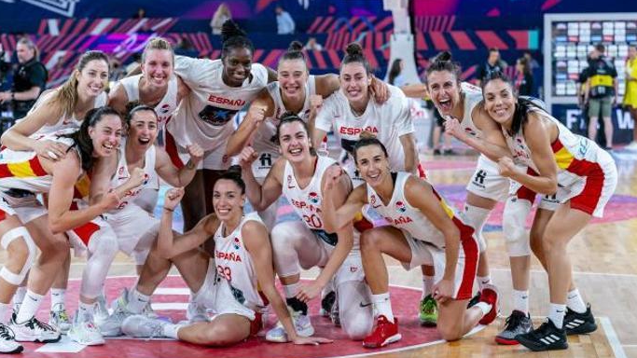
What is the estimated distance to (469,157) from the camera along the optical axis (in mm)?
17959

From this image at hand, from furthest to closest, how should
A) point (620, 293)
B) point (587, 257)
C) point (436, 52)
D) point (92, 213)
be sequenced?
point (436, 52), point (587, 257), point (620, 293), point (92, 213)

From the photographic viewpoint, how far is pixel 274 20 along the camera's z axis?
76.3 ft

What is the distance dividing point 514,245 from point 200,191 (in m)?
2.22

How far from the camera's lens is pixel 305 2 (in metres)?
23.8

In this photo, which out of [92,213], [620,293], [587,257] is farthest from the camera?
[587,257]

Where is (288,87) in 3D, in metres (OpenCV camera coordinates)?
(-0.18, -0.57, 6.87)

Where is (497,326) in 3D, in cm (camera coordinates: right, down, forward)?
(106, 88, 664)

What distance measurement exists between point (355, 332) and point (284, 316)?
1.42ft

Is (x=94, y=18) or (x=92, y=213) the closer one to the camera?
(x=92, y=213)

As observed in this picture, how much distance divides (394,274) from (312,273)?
24.2 inches

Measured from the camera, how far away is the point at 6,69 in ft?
47.5

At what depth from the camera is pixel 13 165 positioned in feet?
20.4

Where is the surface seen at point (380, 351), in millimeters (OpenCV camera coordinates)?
(332, 933, 6034)

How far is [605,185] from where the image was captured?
252 inches

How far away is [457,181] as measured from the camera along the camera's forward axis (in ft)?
46.1

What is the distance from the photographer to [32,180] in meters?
6.21

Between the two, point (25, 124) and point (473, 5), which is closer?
point (25, 124)

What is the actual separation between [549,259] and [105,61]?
277 centimetres

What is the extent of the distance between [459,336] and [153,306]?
207cm

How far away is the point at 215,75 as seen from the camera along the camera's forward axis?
23.4 ft

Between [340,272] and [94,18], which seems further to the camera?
[94,18]

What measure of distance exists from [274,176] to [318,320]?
3.10ft
